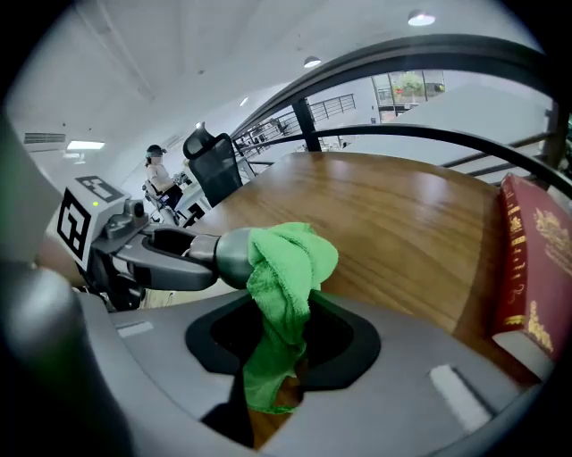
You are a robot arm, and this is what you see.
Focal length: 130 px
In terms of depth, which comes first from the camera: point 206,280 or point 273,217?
point 206,280
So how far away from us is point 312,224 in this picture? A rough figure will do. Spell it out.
twenty-three centimetres
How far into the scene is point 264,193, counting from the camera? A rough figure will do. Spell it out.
forty centimetres
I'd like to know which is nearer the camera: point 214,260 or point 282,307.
point 282,307
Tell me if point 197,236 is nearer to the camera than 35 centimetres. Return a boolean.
true
